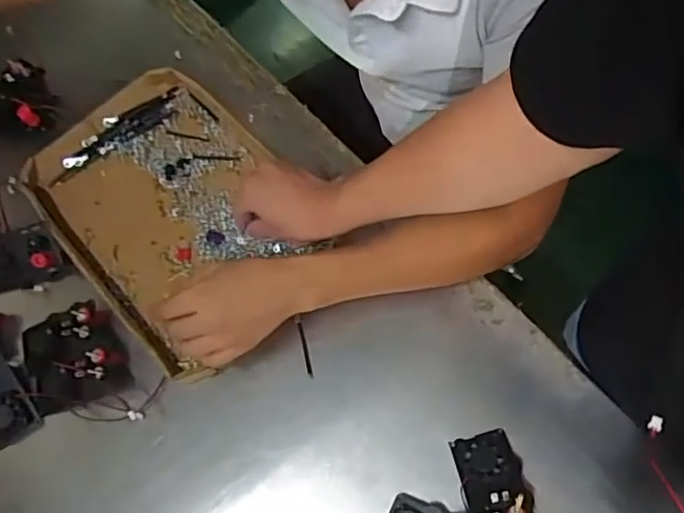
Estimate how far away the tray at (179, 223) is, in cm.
62.7
